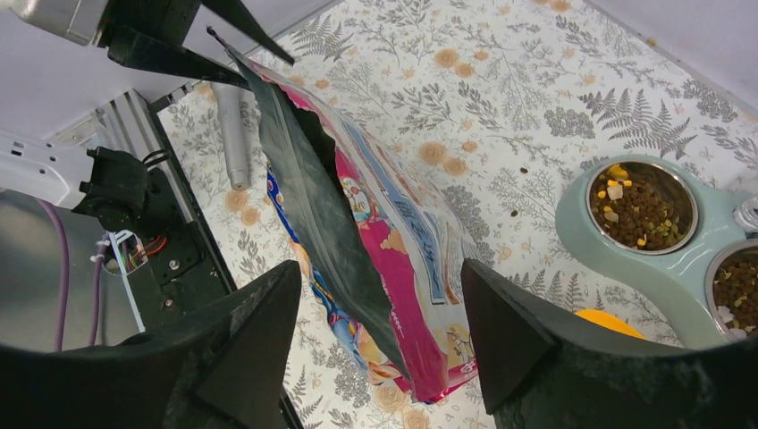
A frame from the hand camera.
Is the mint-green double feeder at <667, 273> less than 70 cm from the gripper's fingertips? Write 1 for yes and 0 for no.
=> 1
